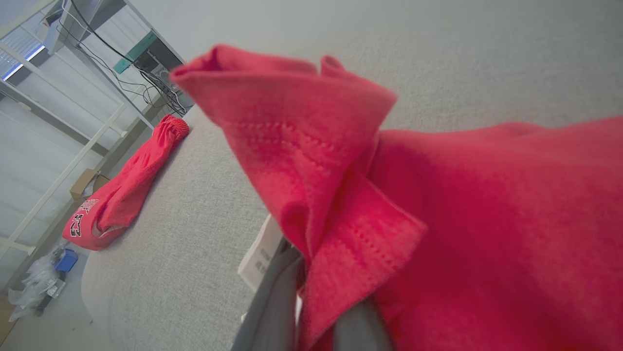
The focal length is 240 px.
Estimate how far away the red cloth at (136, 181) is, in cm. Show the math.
Physical size ≈ 21.4 cm
Edges: (77, 244), (188, 127)
Size in pixels = √((188 - 77)² + (244 - 127)²) = 161 px
Distance = focal length · physical size / size in pixels = 240 · 21.4 / 161 = 31.9 cm
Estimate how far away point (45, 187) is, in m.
1.303
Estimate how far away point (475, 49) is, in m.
0.171
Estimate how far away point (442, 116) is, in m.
0.148
